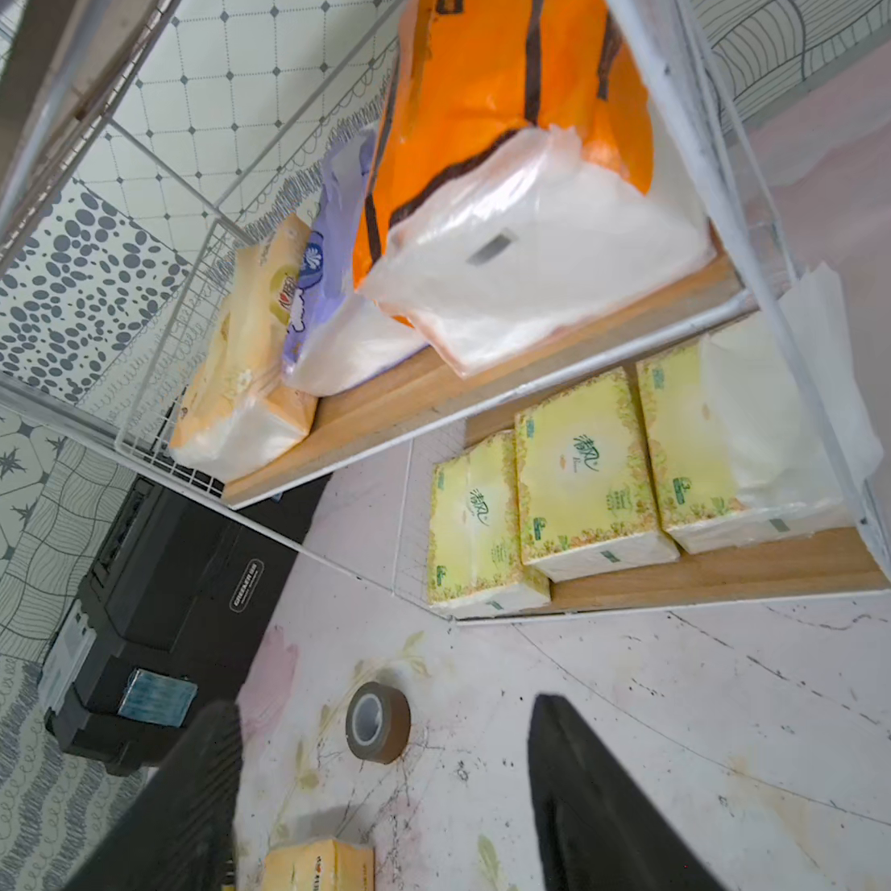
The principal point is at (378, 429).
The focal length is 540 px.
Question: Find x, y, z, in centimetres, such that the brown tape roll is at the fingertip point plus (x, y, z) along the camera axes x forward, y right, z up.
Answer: (37.0, -0.1, -19.0)

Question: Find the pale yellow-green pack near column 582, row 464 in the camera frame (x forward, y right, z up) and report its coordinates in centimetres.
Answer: (38.0, 14.3, -3.0)

